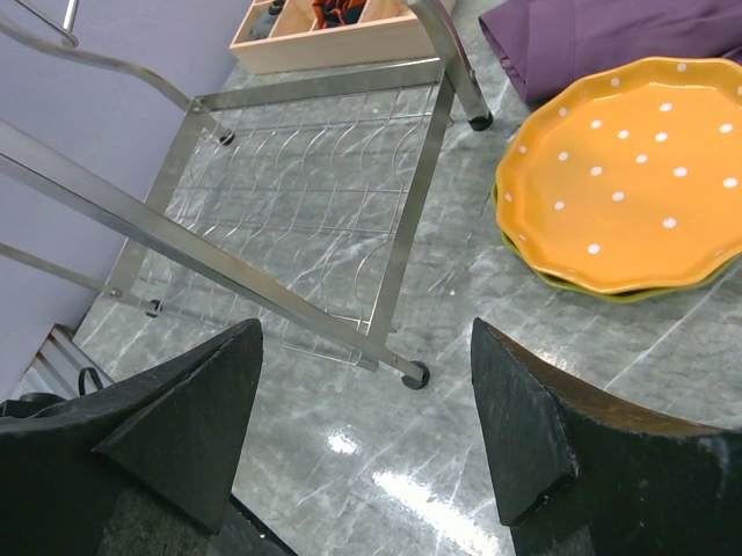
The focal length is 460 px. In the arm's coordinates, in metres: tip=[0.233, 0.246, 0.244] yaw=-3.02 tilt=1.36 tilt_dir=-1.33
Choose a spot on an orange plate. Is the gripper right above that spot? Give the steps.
Orange plate: pixel (619, 178)
Spot straight below the gripper: (526, 424)
Gap right in the picture ~ 0.097 m
Gap up in the picture ~ 0.169 m
Picture right, in the arm's axes = (cos(yaw), sin(yaw)) = (cos(-3.02), sin(-3.02)) = (-0.993, -0.121)
Picture up, in the arm's axes = (-sin(yaw), cos(yaw)) = (0.121, -0.993)
Move = gap right * picture right + gap up * picture up = 0.097 * (-0.993, -0.121) + 0.169 * (0.121, -0.993) = (-0.076, -0.180) m
Target = tip + move = (0.233, 0.246) + (-0.076, -0.180) = (0.157, 0.066) m
Distance to move = sqrt((-0.076)**2 + (-0.180)**2) = 0.195 m
Lined up (within 0.02 m)? 0.195 >= 0.02, so no
